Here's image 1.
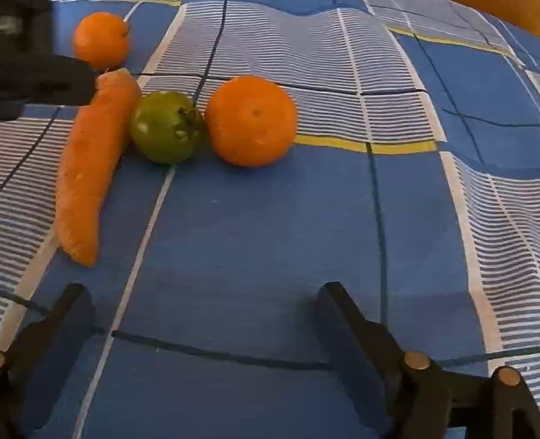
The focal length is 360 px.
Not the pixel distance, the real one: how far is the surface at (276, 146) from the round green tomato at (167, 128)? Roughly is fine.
2 in
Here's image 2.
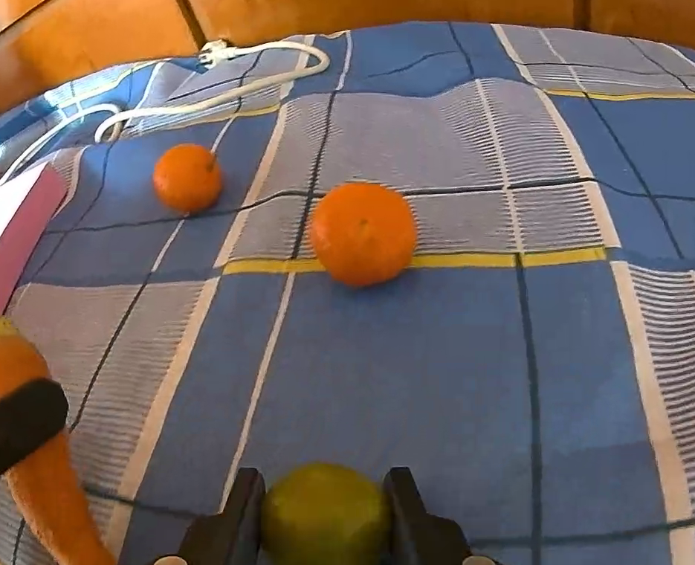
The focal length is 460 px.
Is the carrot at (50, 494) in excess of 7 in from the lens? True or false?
false
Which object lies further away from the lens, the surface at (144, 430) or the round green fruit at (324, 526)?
the surface at (144, 430)
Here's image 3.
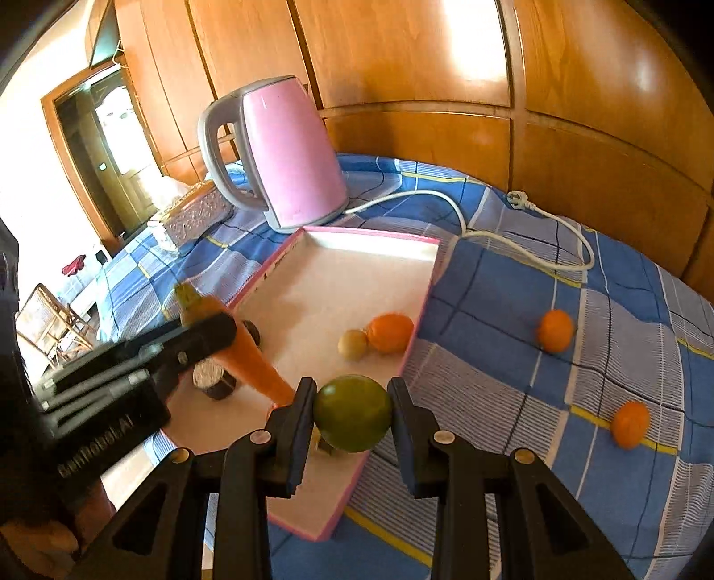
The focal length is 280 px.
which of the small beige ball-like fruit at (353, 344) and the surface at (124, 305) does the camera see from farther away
the surface at (124, 305)
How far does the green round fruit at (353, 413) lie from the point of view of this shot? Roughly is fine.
4 in
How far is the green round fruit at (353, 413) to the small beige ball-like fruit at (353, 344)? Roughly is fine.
5 in
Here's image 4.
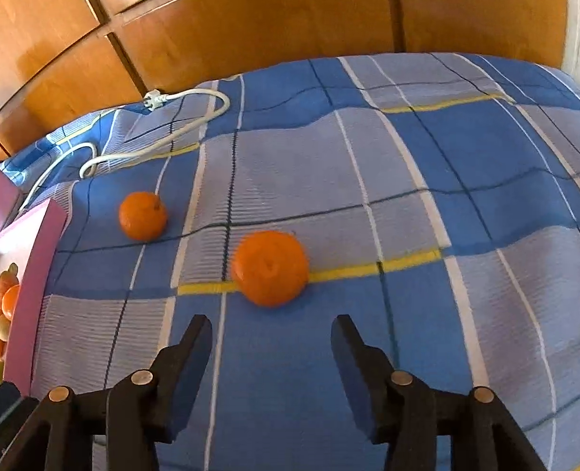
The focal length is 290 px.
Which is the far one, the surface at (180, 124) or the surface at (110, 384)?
the surface at (180, 124)
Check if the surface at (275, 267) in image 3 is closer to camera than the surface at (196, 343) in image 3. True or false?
false
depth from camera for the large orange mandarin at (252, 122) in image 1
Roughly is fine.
5 in
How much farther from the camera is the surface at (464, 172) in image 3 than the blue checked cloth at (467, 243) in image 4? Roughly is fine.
10 in
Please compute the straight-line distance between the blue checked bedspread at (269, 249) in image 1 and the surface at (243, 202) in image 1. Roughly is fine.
1 in
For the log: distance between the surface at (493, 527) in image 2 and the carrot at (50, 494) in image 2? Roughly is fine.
5 in
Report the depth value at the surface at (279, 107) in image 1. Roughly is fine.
6 in
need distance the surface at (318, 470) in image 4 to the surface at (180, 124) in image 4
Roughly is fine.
13 in
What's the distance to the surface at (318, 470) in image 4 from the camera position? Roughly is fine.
4 in
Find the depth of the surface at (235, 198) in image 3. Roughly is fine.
13 in
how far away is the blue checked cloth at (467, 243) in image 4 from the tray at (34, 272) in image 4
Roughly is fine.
14 in
